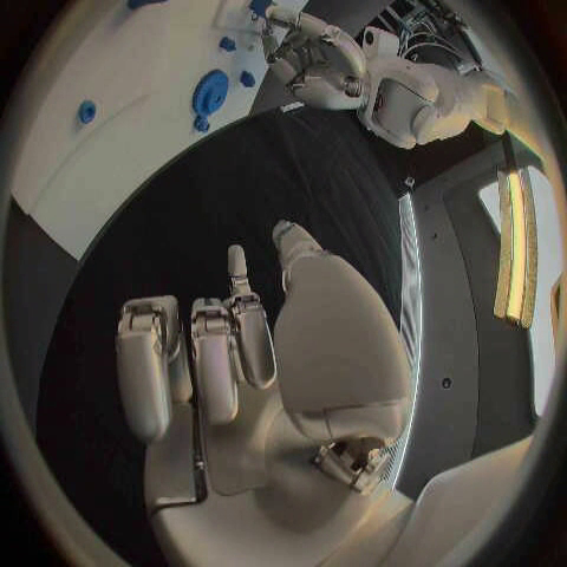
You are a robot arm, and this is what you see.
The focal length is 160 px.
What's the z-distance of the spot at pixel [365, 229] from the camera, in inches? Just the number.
47.4
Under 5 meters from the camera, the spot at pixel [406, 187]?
Yes
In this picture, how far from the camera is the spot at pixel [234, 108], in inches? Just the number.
9.0
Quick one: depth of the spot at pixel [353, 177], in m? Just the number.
1.269
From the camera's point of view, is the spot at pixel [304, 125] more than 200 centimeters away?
No
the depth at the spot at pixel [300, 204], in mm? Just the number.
814
